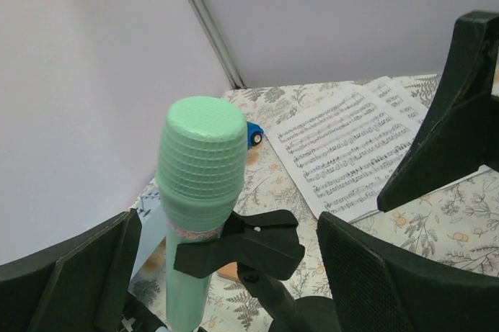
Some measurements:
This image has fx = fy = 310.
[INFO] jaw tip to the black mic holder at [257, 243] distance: 5 cm.
